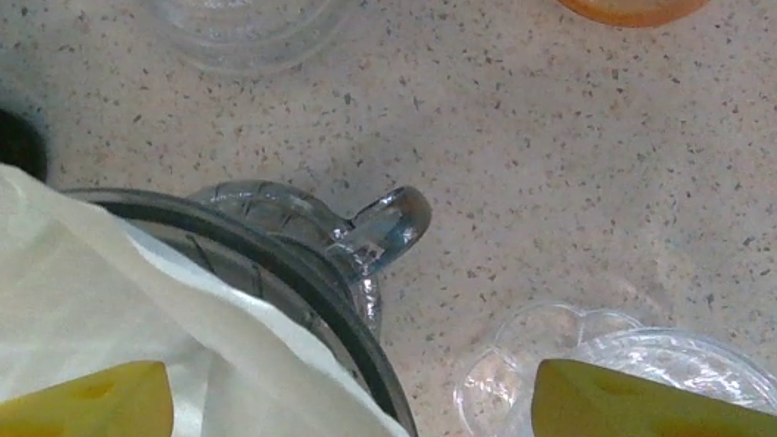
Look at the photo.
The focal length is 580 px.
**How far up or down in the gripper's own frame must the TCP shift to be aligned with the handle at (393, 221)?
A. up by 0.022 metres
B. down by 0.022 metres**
B

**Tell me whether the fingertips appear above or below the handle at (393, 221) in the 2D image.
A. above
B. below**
B

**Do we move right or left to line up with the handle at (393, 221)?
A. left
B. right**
B

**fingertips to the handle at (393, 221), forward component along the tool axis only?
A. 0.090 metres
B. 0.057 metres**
A

